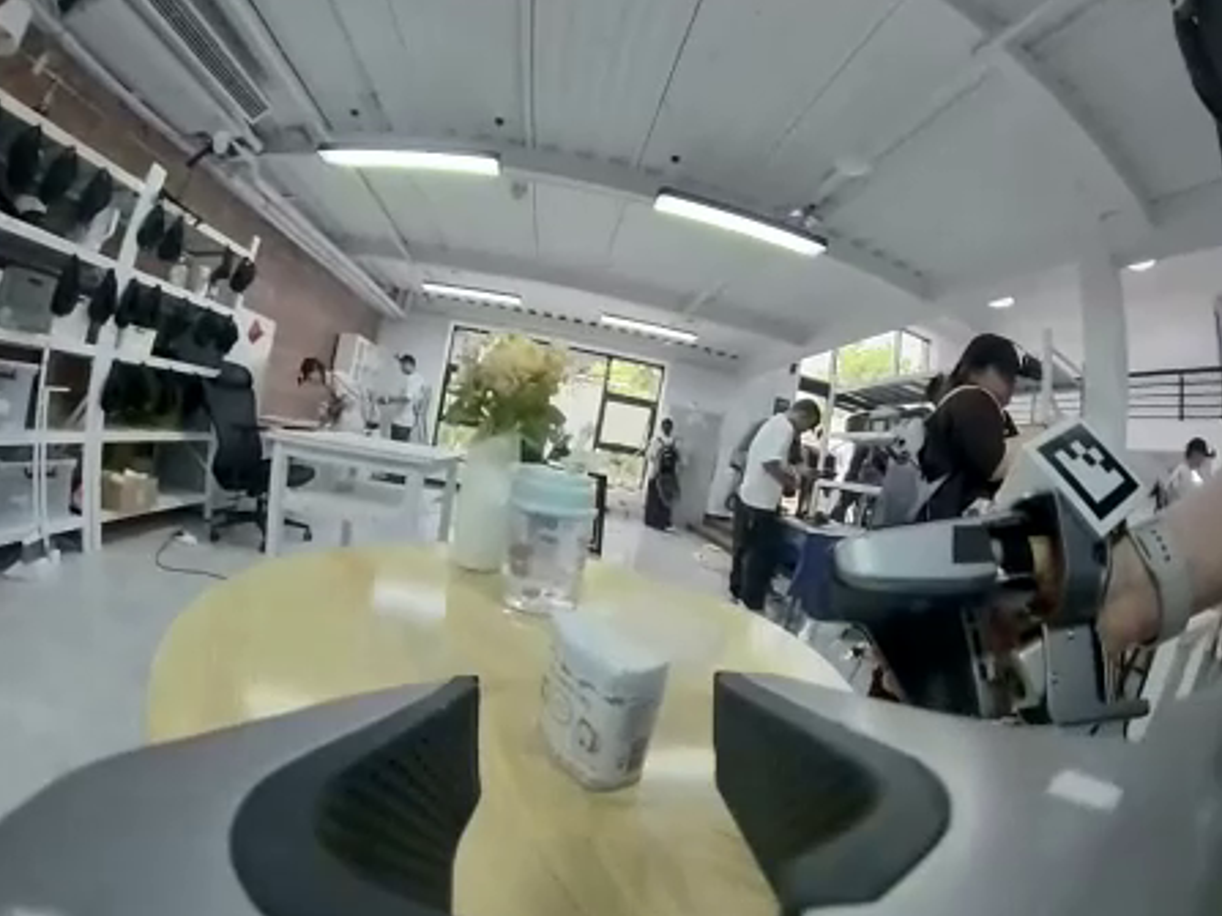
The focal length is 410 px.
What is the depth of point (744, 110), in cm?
180.1
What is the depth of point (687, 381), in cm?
525.3
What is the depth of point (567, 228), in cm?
352.7
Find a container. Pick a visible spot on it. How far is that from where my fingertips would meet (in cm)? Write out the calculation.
Where the fingertips would meet: at (638, 665), depth ≈ 11.0 cm
Container: at (550, 504), depth ≈ 40.9 cm
Forward = object depth − fingertip depth = 40.9 − 11.0 = 29.9 cm
Right of the fingertips ≈ -6.7 cm
Down from the fingertips ≈ -2.6 cm
Total distance = √(forward² + right² + down²) = √(29.9² + (-6.7)² + (-2.6)²) = 30.8 cm
